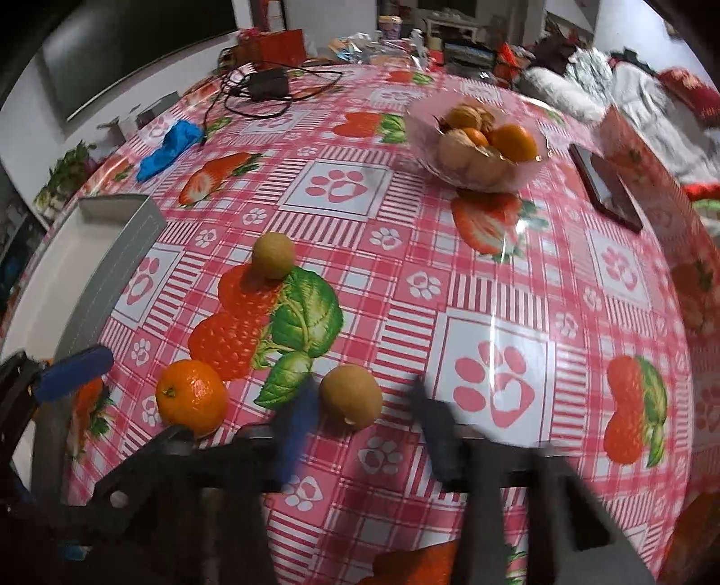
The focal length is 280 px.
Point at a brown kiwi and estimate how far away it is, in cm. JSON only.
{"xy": [351, 396], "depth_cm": 10.3}
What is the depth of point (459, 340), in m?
0.14
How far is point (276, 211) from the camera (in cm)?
18.6
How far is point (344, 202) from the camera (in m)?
0.19
